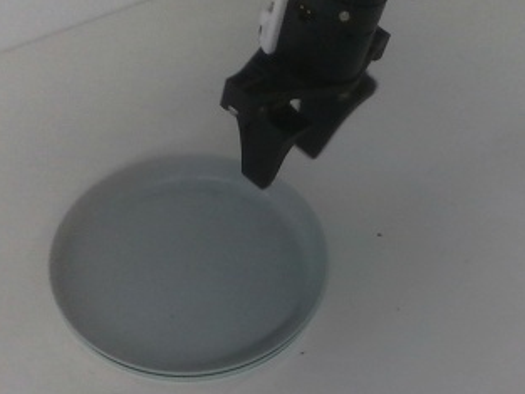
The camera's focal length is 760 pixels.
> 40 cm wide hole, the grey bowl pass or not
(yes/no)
Yes
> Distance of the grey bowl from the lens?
53.9 cm
